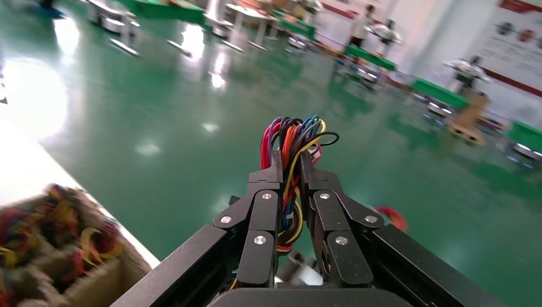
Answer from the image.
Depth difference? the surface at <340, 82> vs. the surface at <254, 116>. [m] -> roughly 2.64 meters
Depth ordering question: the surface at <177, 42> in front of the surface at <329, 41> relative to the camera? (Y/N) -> Y
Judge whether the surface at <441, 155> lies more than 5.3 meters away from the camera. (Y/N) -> N
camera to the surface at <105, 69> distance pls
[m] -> roughly 2.95 meters
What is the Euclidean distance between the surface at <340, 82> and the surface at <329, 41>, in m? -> roughly 2.26 meters
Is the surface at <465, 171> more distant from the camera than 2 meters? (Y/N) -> Y
